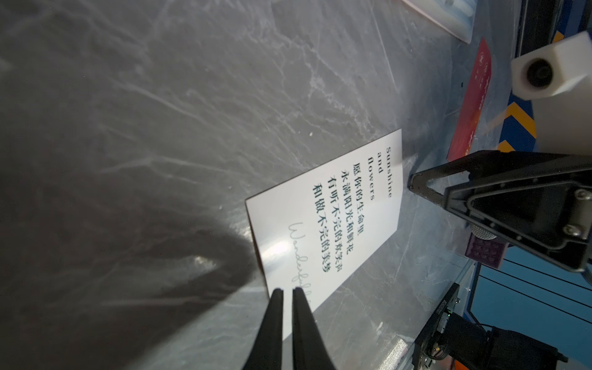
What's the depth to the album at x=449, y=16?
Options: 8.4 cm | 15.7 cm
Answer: 15.7 cm
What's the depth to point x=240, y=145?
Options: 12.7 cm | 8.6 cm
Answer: 8.6 cm
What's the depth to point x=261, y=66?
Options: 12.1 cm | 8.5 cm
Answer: 8.5 cm
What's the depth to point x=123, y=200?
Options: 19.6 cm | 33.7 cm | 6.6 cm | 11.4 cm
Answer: 6.6 cm
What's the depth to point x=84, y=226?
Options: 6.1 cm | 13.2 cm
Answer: 6.1 cm
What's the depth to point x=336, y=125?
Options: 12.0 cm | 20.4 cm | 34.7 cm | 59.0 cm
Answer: 12.0 cm
